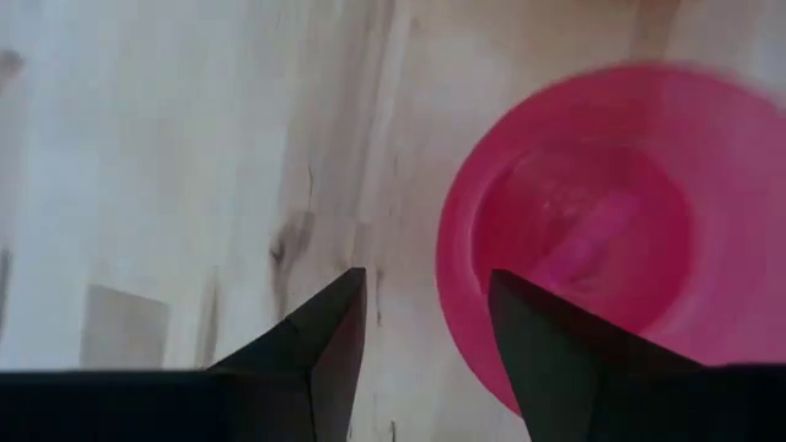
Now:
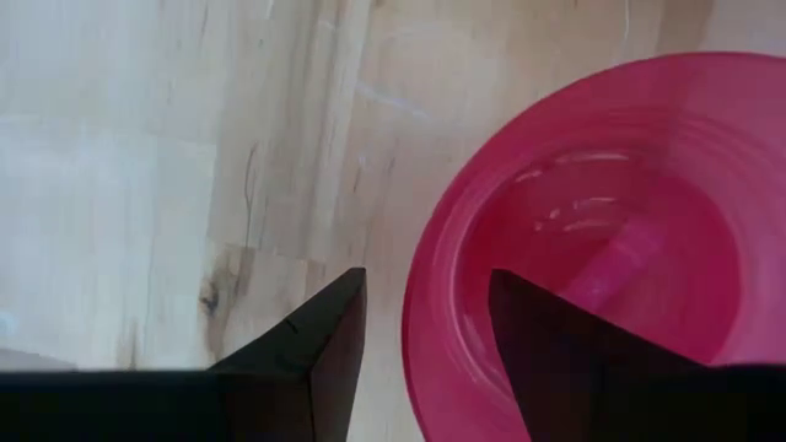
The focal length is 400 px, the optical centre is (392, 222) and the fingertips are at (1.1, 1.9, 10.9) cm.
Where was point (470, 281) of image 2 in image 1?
[483, 246]
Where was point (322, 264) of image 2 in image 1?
[368, 225]
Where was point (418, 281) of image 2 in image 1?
[443, 246]
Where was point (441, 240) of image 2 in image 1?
[458, 214]
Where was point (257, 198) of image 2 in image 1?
[318, 173]
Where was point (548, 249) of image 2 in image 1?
[542, 220]
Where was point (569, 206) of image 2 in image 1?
[558, 186]
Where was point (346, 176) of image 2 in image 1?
[388, 154]
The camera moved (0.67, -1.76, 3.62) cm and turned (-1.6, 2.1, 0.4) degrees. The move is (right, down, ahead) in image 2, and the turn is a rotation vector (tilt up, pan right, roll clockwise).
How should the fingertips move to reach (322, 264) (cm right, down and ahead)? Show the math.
Match in image 1: (368, 225)
Lens distortion: small
Corrected for the turn = (368, 225) rotated by (1.6, -2.1, -0.4) degrees = (353, 214)
Shift in y = 214 - 264 = -50 px
Pixels from centre = 214 - 222 = -8 px
Depth = (focal length · move down - pixels from centre · move ahead) / shift = (400 · (-1.76) - (-8) · 3.62) / (-50) = (-704 - (-28.96)) / (-50) = -675.04 / (-50) = 13.5 cm
Right of the camera = (x - centre x) · depth / focal length = (322 - 392) · 13.5 / 400 = -2.4 cm
Down from the camera = (y - centre y) · depth / focal length = (264 - 222) · 13.5 / 400 = 1.4 cm
Offset = (right, down, depth) - fingertips = (-2.4, 1.4, 13.5) - (1.1, 1.9, 10.9) = (-3.5, -0.5, 2.6) cm
Between the fingers? no
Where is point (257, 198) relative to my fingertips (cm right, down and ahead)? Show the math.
Match in image 1: (318, 173)
Lens distortion: small
Corrected for the turn = (318, 173) rotated by (1.6, -2.1, -0.4) degrees = (302, 162)
Shift in x = 302 - 257 = 45 px
Pixels from centre = 302 - 392 = -90 px
Depth = (focal length · move right - pixels from centre · move ahead) / shift = (400 · 0.67 - (-90) · 3.62) / 45 = (268 - (-325.8)) / 45 = 593.8 / 45 = 13.2 cm
Right of the camera = (x - centre x) · depth / focal length = (257 - 392) · 13.2 / 400 = -4.5 cm
Down from the camera = (y - centre y) · depth / focal length = (198 - 222) · 13.2 / 400 = -0.8 cm
Offset = (right, down, depth) - fingertips = (-4.5, -0.8, 13.2) - (1.1, 1.9, 10.9) = (-5.6, -2.7, 2.3) cm
Between the fingers? no
